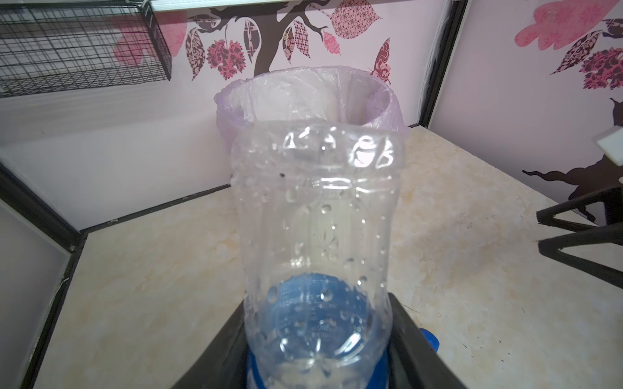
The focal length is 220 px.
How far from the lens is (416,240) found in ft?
1.621

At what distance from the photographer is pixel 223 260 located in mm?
473

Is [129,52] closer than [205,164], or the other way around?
[129,52]

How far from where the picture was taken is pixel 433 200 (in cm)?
57.9

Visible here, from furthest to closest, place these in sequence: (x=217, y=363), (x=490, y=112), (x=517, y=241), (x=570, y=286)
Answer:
(x=490, y=112)
(x=517, y=241)
(x=570, y=286)
(x=217, y=363)

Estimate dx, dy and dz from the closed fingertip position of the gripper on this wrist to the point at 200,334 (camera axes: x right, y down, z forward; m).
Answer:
(-0.196, 0.189, 0.280)

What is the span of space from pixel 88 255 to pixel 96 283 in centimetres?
8.9

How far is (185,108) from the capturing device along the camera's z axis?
1.718 ft

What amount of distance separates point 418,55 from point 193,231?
0.878m

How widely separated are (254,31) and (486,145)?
796mm

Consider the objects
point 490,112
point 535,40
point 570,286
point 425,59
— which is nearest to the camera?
point 570,286

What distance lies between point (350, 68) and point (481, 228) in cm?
45.4

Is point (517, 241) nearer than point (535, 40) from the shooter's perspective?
Yes

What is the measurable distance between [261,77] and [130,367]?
498mm

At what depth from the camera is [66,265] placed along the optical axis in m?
0.523

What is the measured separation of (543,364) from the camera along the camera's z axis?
13.05 inches

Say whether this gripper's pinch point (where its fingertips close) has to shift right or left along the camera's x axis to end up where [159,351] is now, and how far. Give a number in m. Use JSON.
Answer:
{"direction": "left", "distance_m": 0.256}

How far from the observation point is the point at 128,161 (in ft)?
1.725

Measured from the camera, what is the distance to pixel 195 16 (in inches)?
17.42

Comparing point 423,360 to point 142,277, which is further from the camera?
point 142,277

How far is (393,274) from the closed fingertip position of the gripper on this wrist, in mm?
398

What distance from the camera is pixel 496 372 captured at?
32.6cm

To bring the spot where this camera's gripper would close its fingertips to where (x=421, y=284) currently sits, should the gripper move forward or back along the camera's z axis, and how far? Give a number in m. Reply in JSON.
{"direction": "forward", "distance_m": 0.328}

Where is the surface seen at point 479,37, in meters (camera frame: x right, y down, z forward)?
(0.510, -0.430, 0.676)

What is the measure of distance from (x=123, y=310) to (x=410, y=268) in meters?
0.556

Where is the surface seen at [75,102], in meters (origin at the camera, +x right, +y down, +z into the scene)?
(-0.473, -0.152, 0.429)

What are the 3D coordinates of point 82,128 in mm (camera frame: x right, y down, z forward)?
(-487, -110, 456)
